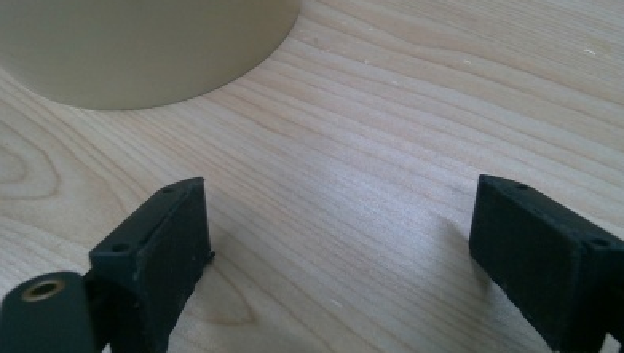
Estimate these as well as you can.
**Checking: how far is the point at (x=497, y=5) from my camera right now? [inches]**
6.2 inches

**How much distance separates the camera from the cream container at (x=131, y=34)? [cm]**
9.9 centimeters

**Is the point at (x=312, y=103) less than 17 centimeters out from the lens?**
yes

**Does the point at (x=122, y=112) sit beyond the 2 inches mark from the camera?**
yes

